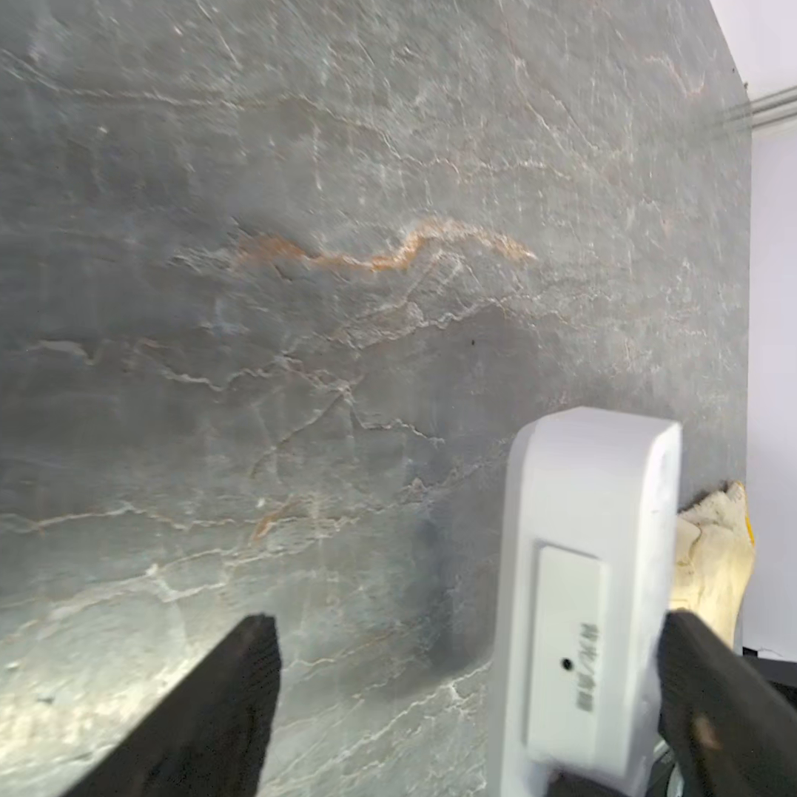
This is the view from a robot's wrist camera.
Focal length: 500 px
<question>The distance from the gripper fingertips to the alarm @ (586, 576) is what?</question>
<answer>5.9cm</answer>
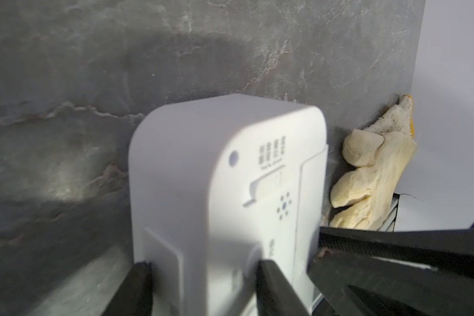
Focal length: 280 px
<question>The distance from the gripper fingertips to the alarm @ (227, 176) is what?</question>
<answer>4.3cm</answer>
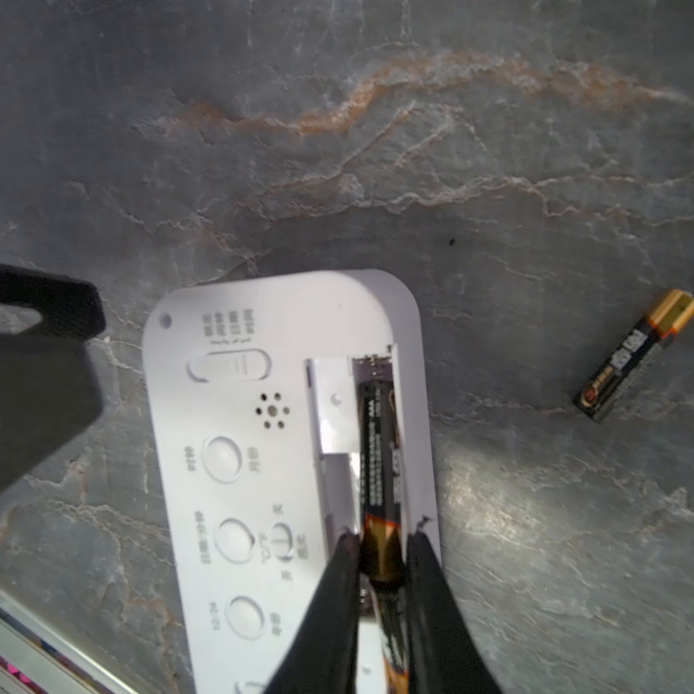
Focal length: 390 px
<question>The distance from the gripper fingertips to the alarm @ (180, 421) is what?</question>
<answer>6.5cm</answer>
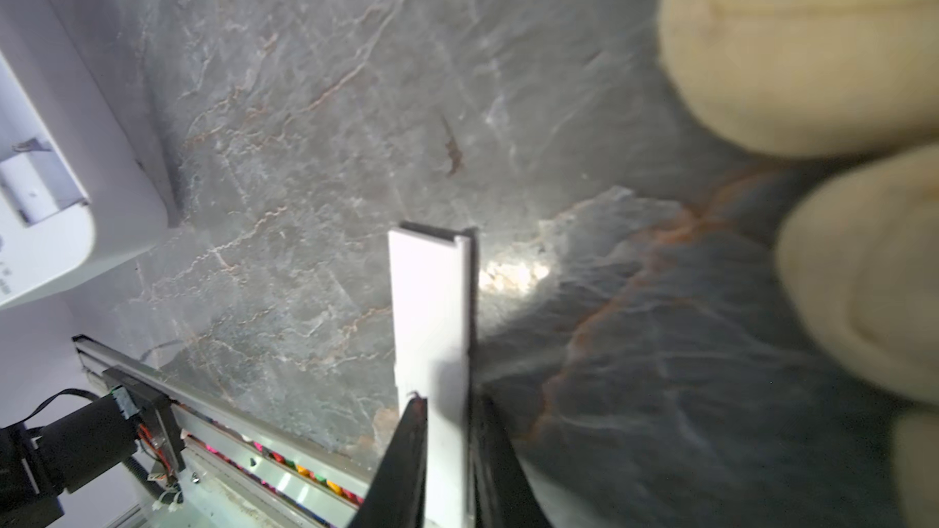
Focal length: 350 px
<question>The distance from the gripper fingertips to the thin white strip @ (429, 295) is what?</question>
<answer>3.2cm</answer>
